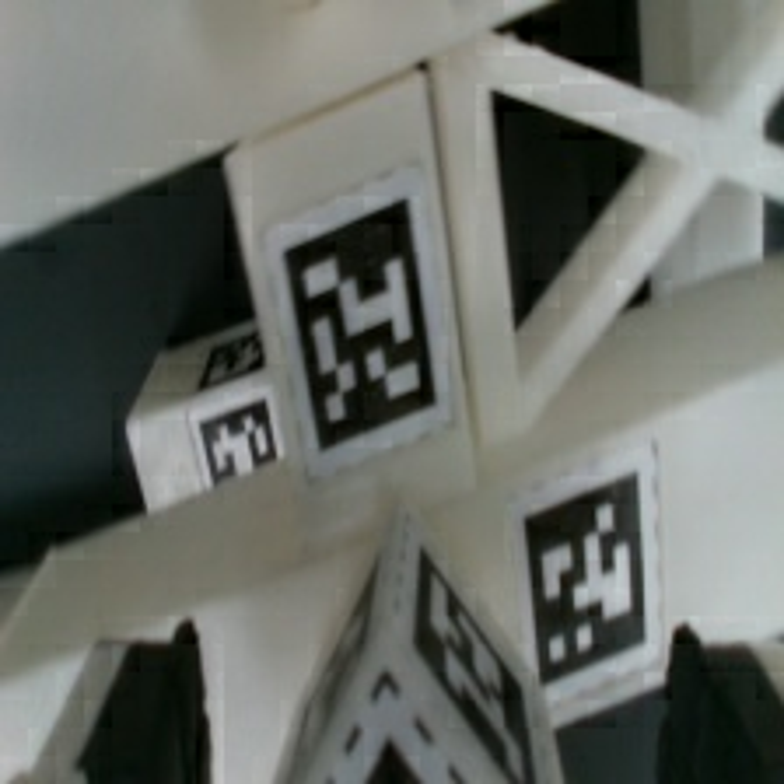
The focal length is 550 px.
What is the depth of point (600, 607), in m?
0.10
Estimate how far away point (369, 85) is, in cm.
8.3
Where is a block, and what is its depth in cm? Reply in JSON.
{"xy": [421, 684], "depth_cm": 6.2}
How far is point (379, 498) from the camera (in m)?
0.10
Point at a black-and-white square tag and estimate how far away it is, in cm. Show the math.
Position in the image: (362, 313)
Opposite edges: (284, 336), (442, 308)
Apparent size = sqrt((442 - 284)^2 + (336 - 308)^2) = 160 px
Physical size: about 2.5 cm
Distance = focal length * physical size / apparent size = 550 * 2.5 / 160 = 8.6 cm
